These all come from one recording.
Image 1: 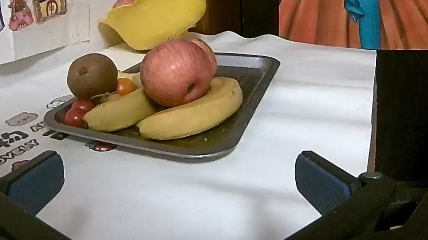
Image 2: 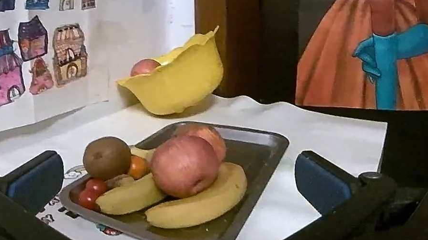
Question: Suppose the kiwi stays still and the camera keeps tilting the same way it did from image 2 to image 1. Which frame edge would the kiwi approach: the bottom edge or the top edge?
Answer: the top edge

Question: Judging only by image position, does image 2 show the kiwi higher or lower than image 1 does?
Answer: lower

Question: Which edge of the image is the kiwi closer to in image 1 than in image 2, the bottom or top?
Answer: top

